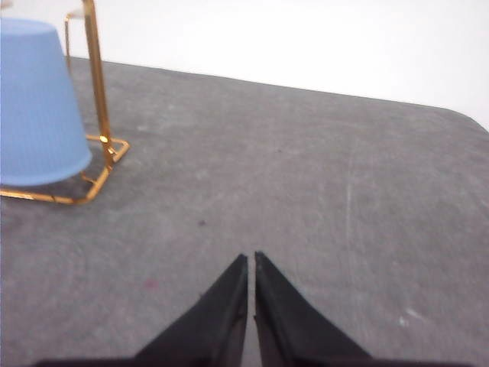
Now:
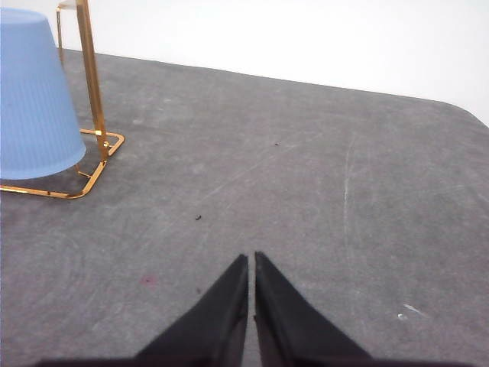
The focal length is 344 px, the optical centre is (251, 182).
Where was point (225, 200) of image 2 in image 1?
[227, 206]
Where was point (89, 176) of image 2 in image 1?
[94, 182]
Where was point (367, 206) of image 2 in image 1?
[370, 212]
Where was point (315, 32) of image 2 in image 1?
[318, 40]
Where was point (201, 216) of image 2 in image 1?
[204, 222]
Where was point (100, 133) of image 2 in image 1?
[106, 140]
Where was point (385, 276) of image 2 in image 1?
[387, 282]
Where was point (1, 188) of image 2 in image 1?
[7, 194]
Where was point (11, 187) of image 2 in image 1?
[16, 193]
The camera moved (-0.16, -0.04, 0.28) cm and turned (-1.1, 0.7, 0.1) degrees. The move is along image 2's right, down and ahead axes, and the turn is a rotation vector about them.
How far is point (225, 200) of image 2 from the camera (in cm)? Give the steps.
Match in image 1: (227, 206)
Lens distortion: small
With the camera's turn undone = (227, 206) rotated by (1.1, -0.7, -0.1) degrees = (223, 199)
Shift in x = 223 - 225 = -2 px, too small to triangulate
Estimated depth ≈ 34.0 cm
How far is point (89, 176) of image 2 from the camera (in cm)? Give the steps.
Match in image 1: (94, 182)
Lens distortion: small
With the camera's turn undone = (94, 182) rotated by (1.1, -0.7, -0.1) degrees = (89, 176)
Shift in x = 89 - 89 = 0 px, too small to triangulate
Estimated depth ≈ 34.1 cm
